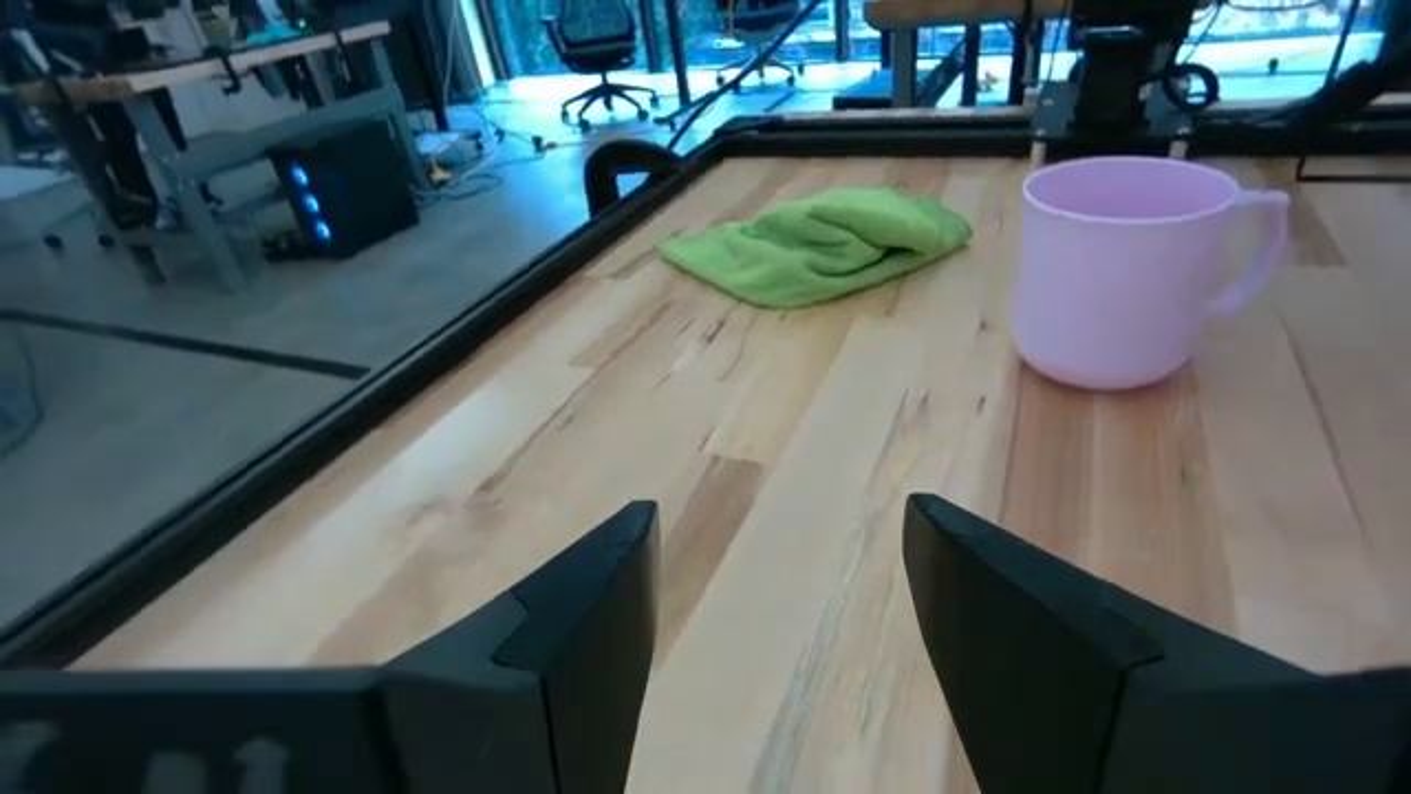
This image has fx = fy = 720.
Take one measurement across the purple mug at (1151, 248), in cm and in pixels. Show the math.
True size ≈ 11.0 cm
Edge pixels: (1139, 387), (1160, 160)
Apparent size = √((1160 - 1139)² + (387 - 160)²) = 228 px
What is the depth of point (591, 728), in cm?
7.0
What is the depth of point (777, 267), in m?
0.455
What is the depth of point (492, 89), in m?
5.370
